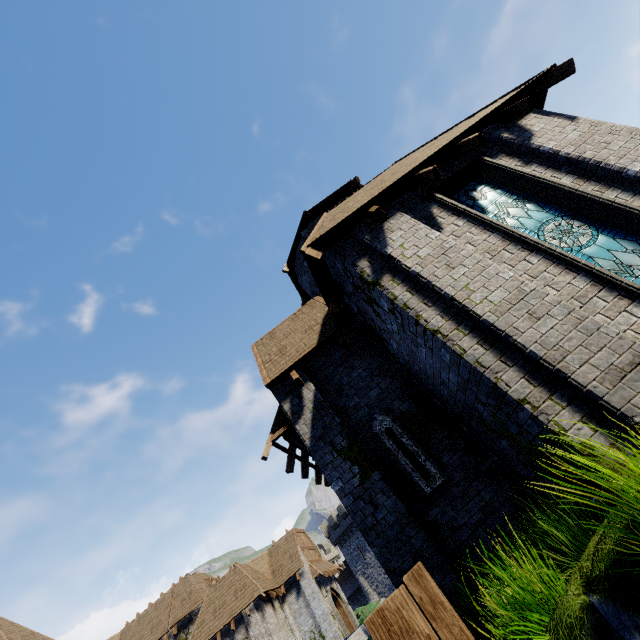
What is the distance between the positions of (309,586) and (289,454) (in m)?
24.2

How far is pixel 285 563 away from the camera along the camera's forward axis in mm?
27281

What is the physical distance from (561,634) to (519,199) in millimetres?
6486

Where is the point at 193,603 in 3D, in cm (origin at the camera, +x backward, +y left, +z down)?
(-2725, 1077, 2414)

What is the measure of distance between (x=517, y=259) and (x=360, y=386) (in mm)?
4519

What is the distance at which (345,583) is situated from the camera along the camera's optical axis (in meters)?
48.6

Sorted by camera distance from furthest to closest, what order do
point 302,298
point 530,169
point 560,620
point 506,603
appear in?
point 302,298, point 530,169, point 506,603, point 560,620

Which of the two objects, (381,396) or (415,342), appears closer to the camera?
(415,342)

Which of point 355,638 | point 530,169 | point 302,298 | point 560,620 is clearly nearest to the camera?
point 560,620

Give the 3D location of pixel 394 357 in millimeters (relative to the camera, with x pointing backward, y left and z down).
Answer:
(-8109, -1888, 950)

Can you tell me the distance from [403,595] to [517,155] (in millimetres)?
7895

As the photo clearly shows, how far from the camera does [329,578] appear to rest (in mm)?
29375

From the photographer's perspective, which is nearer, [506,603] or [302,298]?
[506,603]

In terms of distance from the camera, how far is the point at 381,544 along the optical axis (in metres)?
6.11

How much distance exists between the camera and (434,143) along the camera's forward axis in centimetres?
848

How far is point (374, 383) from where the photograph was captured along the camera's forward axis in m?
8.12

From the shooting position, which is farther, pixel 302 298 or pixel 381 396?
pixel 302 298

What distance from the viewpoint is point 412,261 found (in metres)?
5.76

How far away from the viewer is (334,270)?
7539 millimetres

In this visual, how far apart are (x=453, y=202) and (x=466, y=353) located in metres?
3.31

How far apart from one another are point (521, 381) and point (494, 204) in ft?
12.7

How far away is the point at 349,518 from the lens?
4631 centimetres

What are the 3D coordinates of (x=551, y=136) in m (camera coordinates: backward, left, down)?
(-6.45, -4.67, -3.70)
